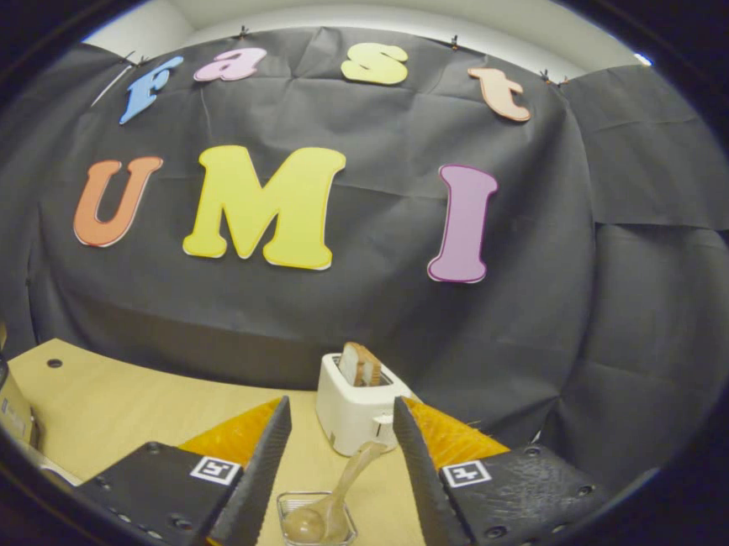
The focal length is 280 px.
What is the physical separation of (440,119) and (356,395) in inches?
28.78

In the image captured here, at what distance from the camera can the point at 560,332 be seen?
628 millimetres

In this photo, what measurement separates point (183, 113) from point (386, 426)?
97.8 cm

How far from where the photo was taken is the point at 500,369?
2.057 feet

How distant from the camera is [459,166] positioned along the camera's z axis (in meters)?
0.60

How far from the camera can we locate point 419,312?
1.987 feet

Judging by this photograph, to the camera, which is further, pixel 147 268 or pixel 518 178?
pixel 518 178

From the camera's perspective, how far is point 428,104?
606 mm

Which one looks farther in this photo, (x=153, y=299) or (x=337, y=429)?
(x=153, y=299)

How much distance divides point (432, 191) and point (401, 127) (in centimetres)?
21.0

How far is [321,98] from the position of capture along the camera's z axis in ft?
1.92

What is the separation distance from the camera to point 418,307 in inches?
23.77

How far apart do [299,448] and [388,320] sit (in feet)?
1.16

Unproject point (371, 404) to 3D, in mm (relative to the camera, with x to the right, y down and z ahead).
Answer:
(13, 213, 359)

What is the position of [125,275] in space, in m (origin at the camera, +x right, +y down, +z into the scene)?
(-0.587, -0.012, 0.500)

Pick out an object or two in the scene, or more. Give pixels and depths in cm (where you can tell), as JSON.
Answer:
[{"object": "spoon", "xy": [343, 484], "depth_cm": 20.2}, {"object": "white toaster", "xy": [354, 400], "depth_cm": 36.2}, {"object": "holder", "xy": [317, 533]}]

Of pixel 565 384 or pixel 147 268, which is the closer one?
pixel 147 268

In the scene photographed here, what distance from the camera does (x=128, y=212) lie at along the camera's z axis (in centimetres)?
51.0
